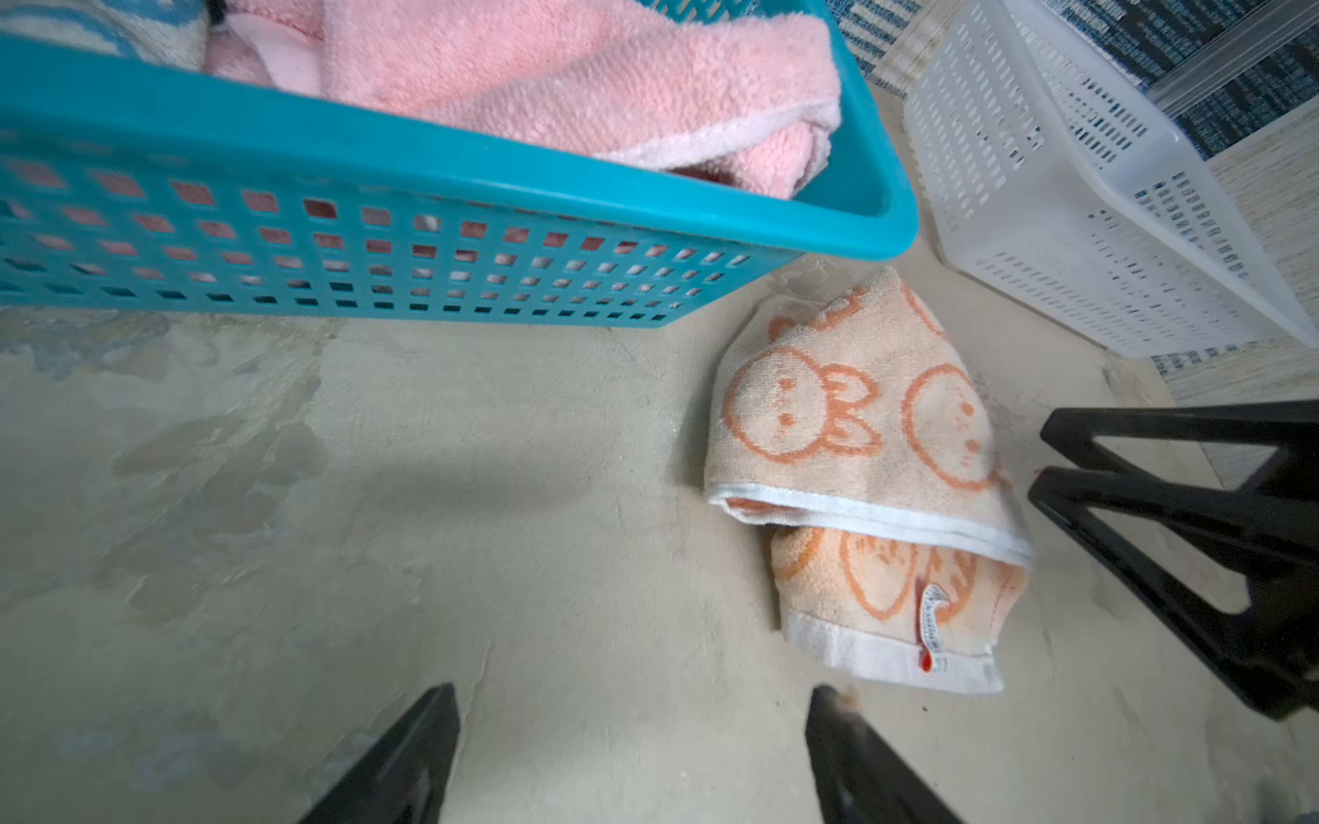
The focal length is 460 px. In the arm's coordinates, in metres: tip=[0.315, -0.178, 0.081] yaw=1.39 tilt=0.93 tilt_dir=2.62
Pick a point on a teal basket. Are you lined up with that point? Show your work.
Teal basket: at (199, 193)
Going straight down, the gripper lands at: (541, 641)
Gap right in the image ≈ -0.091 m
Gap up in the image ≈ 0.082 m
Image right, in the arm's axes = (cos(yaw), sin(yaw)) = (cos(1.39), sin(1.39)) = (0.180, 0.984)
Image up, in the arm's axes = (-sin(yaw), cos(yaw)) = (-0.984, 0.180)
Move = gap right · image right + gap up · image up = -0.091 · (0.180, 0.984) + 0.082 · (-0.984, 0.180) = (-0.097, -0.075) m
Goal = tip + move = (0.315, -0.178) + (-0.097, -0.075) = (0.218, -0.253) m
Distance to move = √((-0.097)² + (-0.075)²) = 0.123 m
Lined up (within 0.02 m)? 0.123 ≥ 0.02, so no
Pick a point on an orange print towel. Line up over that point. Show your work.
Orange print towel: at (854, 456)
Going straight down, the gripper lands at: (541, 641)
Gap right in the image ≈ 0.117 m
Gap up in the image ≈ 0.062 m
Image right, in the arm's axes = (cos(yaw), sin(yaw)) = (cos(1.39), sin(1.39)) = (0.180, 0.984)
Image up, in the arm's axes = (-sin(yaw), cos(yaw)) = (-0.984, 0.180)
Move = gap right · image right + gap up · image up = 0.117 · (0.180, 0.984) + 0.062 · (-0.984, 0.180) = (-0.040, 0.126) m
Goal = tip + move = (0.315, -0.178) + (-0.040, 0.126) = (0.275, -0.052) m
Distance to move = √((-0.040)² + 0.126²) = 0.132 m
Lined up before the move (within 0.02 m)? 0.132 ≥ 0.02, so no
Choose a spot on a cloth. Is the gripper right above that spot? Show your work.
Cloth: at (139, 29)
Going straight down, the gripper lands at: (541, 641)
Gap right in the image ≈ -0.138 m
Gap up in the image ≈ 0.158 m
Image right, in the arm's axes = (cos(yaw), sin(yaw)) = (cos(1.39), sin(1.39)) = (0.180, 0.984)
Image up, in the arm's axes = (-sin(yaw), cos(yaw)) = (-0.984, 0.180)
Move = gap right · image right + gap up · image up = -0.138 · (0.180, 0.984) + 0.158 · (-0.984, 0.180) = (-0.180, -0.107) m
Goal = tip + move = (0.315, -0.178) + (-0.180, -0.107) = (0.135, -0.285) m
Distance to move = √((-0.180)² + (-0.107)²) = 0.209 m
Lined up (within 0.02 m)? 0.209 ≥ 0.02, so no
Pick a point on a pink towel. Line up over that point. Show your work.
Pink towel: at (602, 81)
Going straight down, the gripper lands at: (541, 641)
Gap right in the image ≈ -0.016 m (measured in the arm's xy plane; from this camera angle, the point appears right of the landing spot)
Gap up in the image ≈ 0.127 m
Image right, in the arm's axes = (cos(yaw), sin(yaw)) = (cos(1.39), sin(1.39)) = (0.180, 0.984)
Image up, in the arm's axes = (-sin(yaw), cos(yaw)) = (-0.984, 0.180)
Move = gap right · image right + gap up · image up = -0.016 · (0.180, 0.984) + 0.127 · (-0.984, 0.180) = (-0.128, 0.007) m
Goal = tip + move = (0.315, -0.178) + (-0.128, 0.007) = (0.187, -0.171) m
Distance to move = √((-0.128)² + 0.007²) = 0.128 m
Lined up before the move (within 0.02 m)? 0.128 ≥ 0.02, so no
